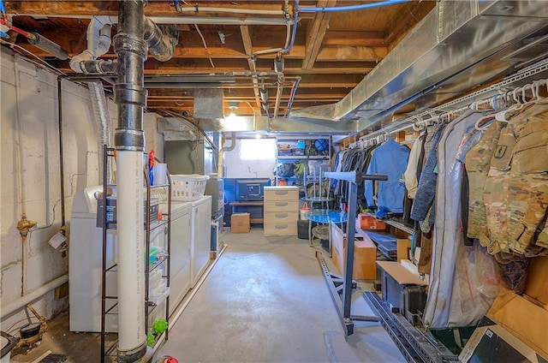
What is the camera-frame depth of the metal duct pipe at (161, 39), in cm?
165.1
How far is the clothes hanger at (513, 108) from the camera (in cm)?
135.2
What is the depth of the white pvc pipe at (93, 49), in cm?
165.2
